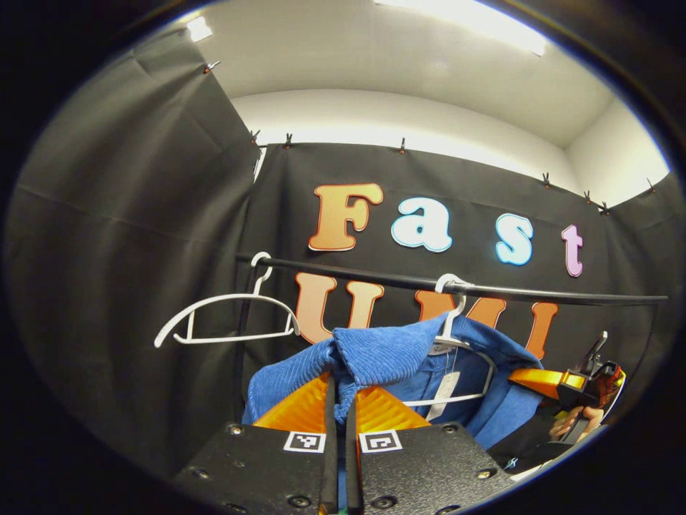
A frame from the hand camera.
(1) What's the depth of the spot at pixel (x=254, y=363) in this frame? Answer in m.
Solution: 0.838 m
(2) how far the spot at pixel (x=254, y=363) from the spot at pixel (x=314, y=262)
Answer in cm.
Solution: 56.8 cm
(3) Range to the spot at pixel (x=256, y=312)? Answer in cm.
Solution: 84.4 cm
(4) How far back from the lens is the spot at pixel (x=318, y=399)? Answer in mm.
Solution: 99 mm
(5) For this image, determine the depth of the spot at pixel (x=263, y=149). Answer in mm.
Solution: 1042 mm
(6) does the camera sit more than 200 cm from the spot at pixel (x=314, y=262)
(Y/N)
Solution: N
